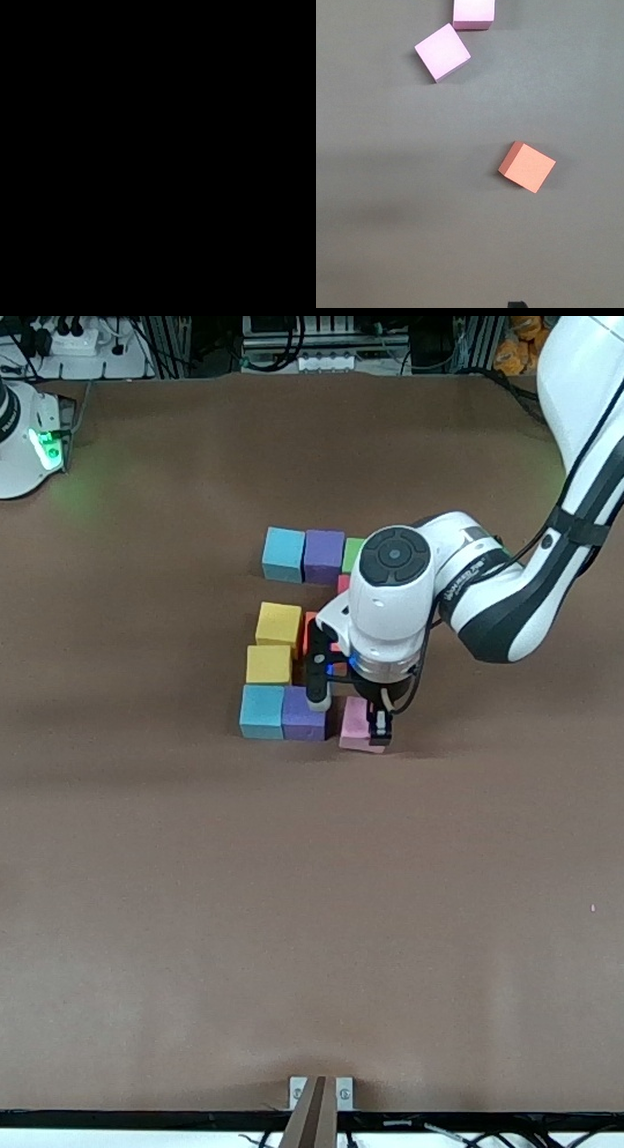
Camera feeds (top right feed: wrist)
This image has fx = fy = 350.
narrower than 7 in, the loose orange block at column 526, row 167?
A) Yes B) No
A
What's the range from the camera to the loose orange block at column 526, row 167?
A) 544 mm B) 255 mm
A
